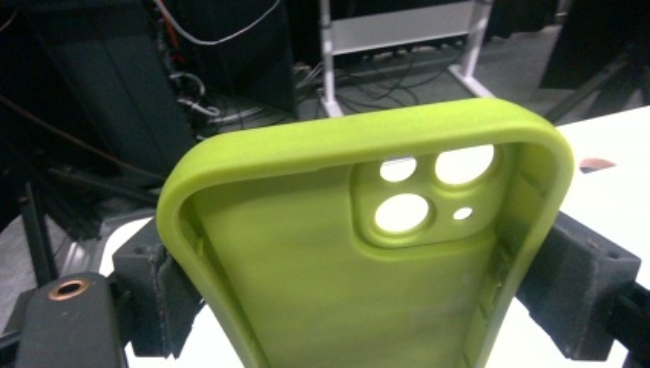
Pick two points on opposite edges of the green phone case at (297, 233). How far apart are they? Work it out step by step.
Actual size ≈ 7.3 cm
Edge pixels: (158, 233), (546, 233)
Size in the image = 546 - 158 = 388 px
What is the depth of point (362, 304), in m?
0.085
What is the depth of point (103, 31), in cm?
84.4
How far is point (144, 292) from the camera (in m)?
0.066
